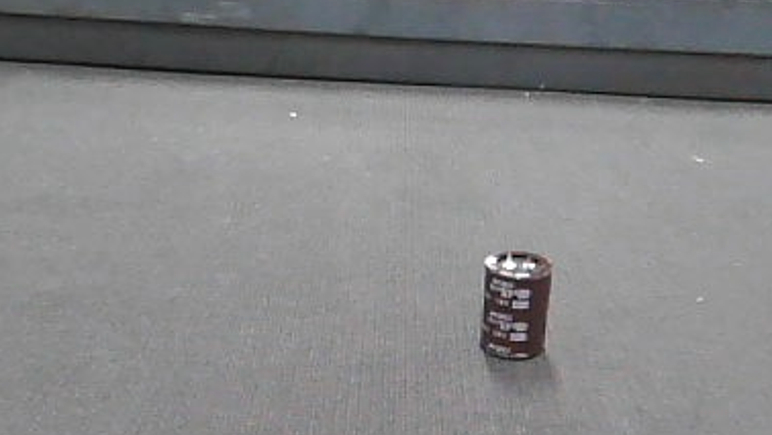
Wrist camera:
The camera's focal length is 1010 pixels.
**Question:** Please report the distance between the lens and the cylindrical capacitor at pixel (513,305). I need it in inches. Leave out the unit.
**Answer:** 17.5

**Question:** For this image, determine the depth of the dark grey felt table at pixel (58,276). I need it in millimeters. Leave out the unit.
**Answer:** 504

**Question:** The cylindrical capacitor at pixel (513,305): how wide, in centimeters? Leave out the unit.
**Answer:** 2.9

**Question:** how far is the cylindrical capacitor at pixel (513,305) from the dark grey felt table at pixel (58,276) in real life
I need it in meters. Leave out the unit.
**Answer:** 0.229

